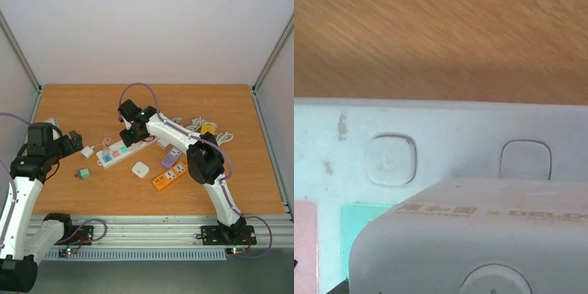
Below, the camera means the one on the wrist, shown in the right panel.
Query: If you measured from the camera, how much farther would the spot at pixel <581, 50> be than the spot at pixel <517, 114>, in m?
Result: 0.021 m
Query: Please determine how far apart the spot at pixel <581, 50> and the spot at pixel <323, 104> are. Give it in m.
Result: 0.089 m
Query: Tell which is farther away: the spot at pixel <322, 29> or the spot at pixel <576, 215>.
Result: the spot at pixel <322, 29>
Query: Please give distance of the spot at pixel <340, 101> from the spot at pixel <576, 215>. Give it in m.
Result: 0.088 m
Query: From this vantage point, how far off is the spot at pixel <323, 104>, in m?
Result: 0.139 m
Query: Between the spot at pixel <517, 114> and the spot at pixel <553, 64>, what's the distance, in m?
Result: 0.035 m
